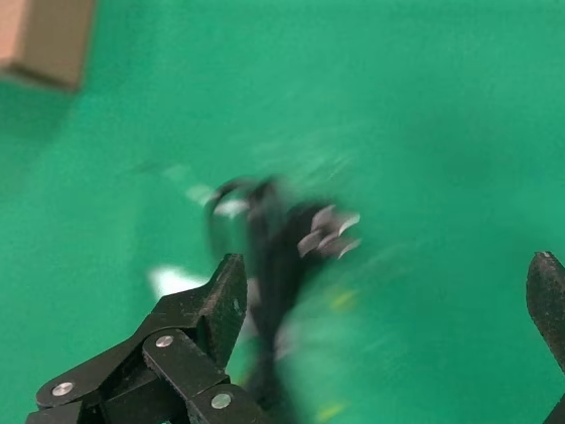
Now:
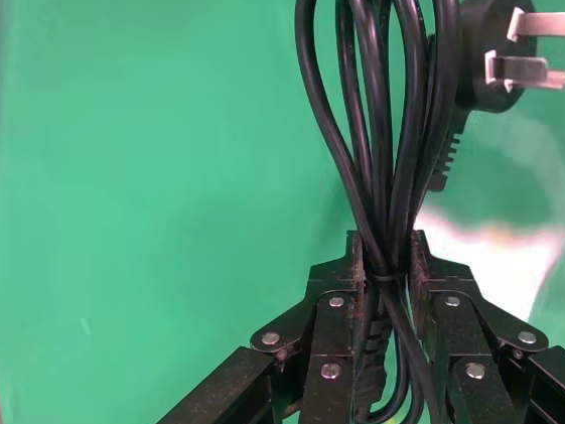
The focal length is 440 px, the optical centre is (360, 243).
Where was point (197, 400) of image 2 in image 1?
on the gripper
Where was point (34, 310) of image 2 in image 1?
out of view
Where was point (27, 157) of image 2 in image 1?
out of view
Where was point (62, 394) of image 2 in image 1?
out of view
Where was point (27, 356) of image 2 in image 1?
out of view
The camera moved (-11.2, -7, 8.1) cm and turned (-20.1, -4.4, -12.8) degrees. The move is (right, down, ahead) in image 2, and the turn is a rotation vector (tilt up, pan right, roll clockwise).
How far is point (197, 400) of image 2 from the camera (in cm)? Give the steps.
In image 1: it moves with the camera, so can't triangulate
Depth ≈ 9.1 cm
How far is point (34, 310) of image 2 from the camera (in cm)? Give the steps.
In image 1: out of view, so can't triangulate
Depth ≈ 35.0 cm
